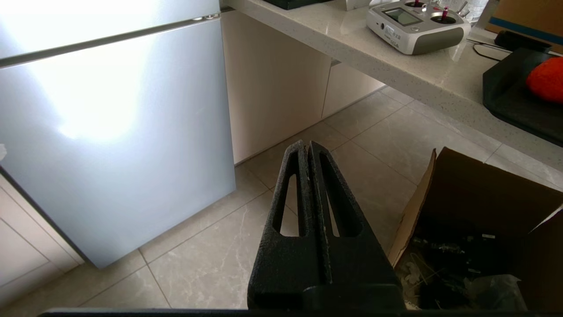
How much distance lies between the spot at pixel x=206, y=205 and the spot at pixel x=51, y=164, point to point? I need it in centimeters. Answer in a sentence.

A straight line from the spot at pixel x=206, y=205 to the spot at pixel x=51, y=164 would be 60.5 centimeters long.

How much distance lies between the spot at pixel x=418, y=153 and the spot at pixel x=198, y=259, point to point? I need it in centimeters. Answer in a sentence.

A straight line from the spot at pixel x=418, y=153 to the spot at pixel x=198, y=259 would be 126.6 centimeters long.

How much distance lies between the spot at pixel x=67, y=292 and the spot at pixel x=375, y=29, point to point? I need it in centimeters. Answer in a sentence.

A straight line from the spot at pixel x=67, y=292 to the spot at pixel x=375, y=29 would be 126.4 centimeters long.

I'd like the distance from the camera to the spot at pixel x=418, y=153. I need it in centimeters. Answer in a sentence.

The estimated depth of the spot at pixel x=418, y=153 from the camera is 159.3 centimeters.

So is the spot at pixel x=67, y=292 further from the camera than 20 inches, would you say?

Yes.

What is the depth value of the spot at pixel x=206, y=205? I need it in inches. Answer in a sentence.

From the viewpoint of this photo, the spot at pixel x=206, y=205 is 48.3 inches away.

